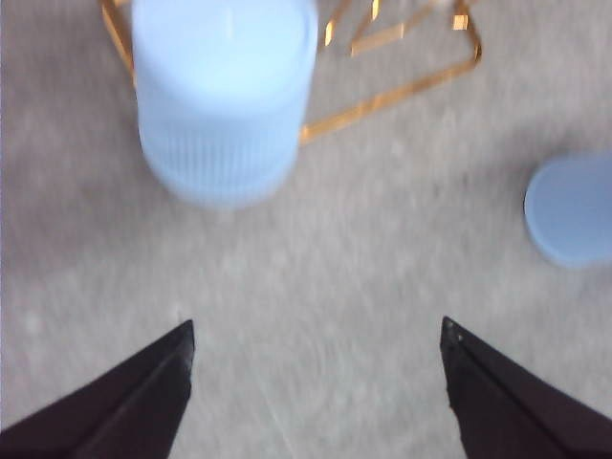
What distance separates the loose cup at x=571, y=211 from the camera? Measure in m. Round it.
0.29 metres.
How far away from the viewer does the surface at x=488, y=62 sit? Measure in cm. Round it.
33 centimetres.
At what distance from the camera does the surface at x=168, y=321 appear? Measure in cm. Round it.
27 centimetres.
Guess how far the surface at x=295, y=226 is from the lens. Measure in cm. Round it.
29 centimetres.
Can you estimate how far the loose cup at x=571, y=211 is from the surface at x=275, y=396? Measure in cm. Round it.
23 centimetres.
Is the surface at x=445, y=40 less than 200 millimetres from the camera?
No.
